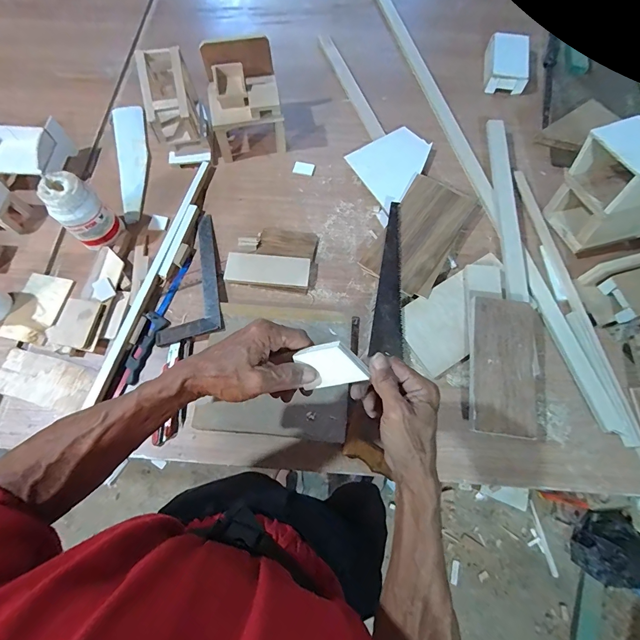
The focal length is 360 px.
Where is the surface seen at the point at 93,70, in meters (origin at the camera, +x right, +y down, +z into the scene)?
(-0.526, -0.581, 0.828)

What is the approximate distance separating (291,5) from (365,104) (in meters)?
0.391

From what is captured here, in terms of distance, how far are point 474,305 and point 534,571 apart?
3.405ft

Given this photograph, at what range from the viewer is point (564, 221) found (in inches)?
25.57

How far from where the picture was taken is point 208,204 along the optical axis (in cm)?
70.5

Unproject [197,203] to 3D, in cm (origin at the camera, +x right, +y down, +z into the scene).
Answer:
(-24.0, -22.7, 69.6)

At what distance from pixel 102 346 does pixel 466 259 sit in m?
0.658

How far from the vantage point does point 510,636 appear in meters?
1.054

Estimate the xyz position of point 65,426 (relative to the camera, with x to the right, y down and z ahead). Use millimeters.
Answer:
(-231, 97, 323)

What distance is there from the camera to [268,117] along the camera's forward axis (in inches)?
26.36

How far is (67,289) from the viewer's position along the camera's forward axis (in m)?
0.639

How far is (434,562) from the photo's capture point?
0.316 meters

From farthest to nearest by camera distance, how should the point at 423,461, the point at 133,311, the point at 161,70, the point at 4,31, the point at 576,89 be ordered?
the point at 4,31, the point at 576,89, the point at 161,70, the point at 133,311, the point at 423,461

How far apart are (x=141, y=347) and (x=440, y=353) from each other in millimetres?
492

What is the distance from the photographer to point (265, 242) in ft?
2.179

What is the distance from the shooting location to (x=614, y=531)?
1075mm

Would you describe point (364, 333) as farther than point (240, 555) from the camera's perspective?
Yes

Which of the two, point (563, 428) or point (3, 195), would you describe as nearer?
point (563, 428)

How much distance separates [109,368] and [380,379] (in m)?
0.453

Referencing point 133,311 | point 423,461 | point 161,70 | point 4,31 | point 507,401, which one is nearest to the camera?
point 423,461

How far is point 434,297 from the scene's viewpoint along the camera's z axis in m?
0.611

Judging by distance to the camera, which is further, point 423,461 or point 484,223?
point 484,223

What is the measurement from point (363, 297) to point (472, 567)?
1.045m
